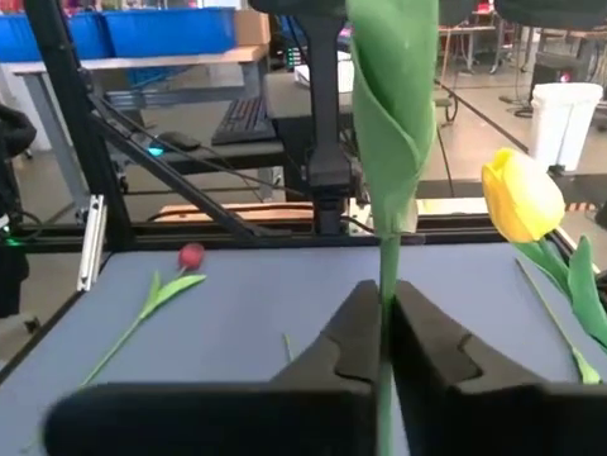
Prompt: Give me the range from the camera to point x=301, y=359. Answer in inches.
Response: 2.6 in.

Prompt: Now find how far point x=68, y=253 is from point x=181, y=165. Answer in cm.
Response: 32.0 cm.

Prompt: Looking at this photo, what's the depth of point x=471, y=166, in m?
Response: 3.233 m.

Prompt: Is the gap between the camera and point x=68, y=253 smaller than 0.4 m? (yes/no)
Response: No.

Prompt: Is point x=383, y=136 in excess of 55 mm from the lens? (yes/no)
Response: Yes.

